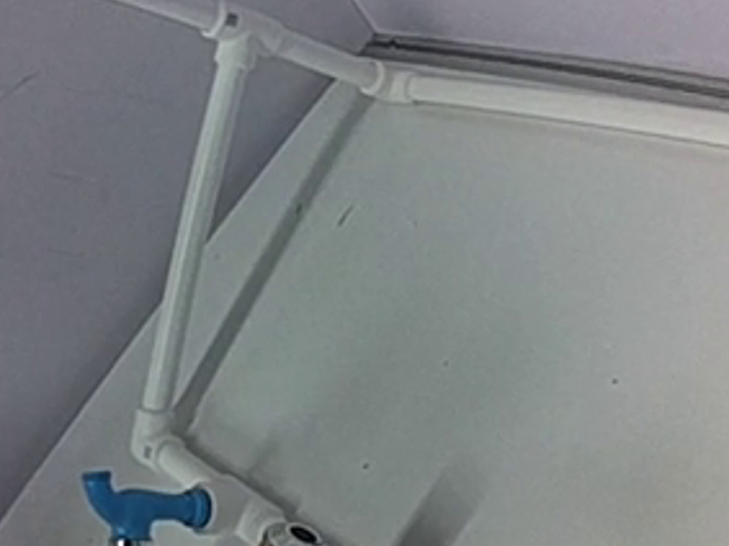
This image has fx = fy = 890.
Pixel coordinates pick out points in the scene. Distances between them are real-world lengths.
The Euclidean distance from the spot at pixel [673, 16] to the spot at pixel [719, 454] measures 362 mm.
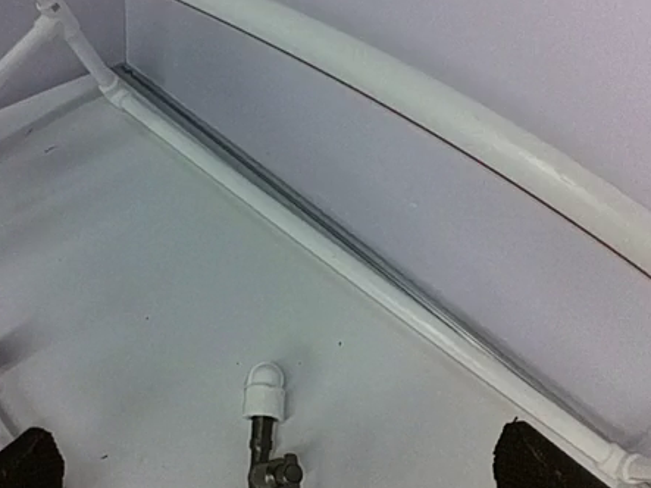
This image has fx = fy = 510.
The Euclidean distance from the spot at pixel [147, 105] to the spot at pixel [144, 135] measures 50 mm.
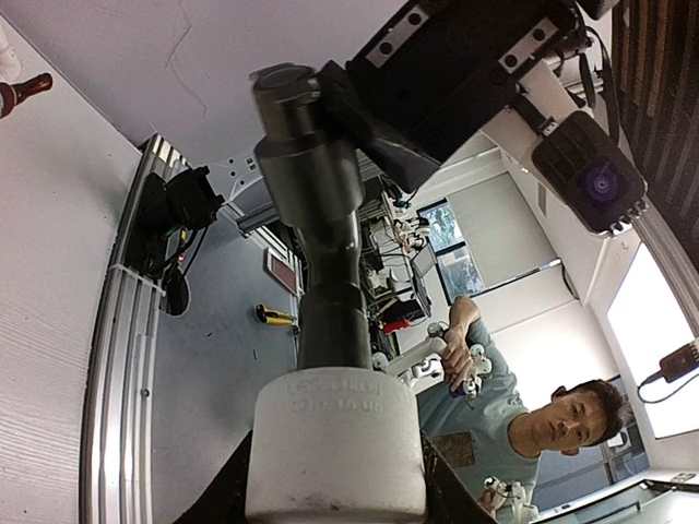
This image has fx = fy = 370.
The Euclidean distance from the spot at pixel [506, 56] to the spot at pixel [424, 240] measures 3084 mm.
